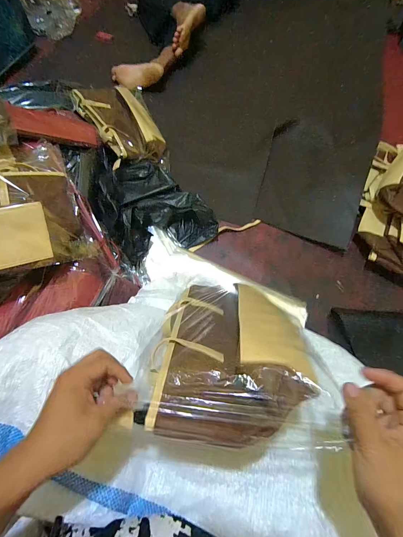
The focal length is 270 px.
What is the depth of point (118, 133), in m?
0.84
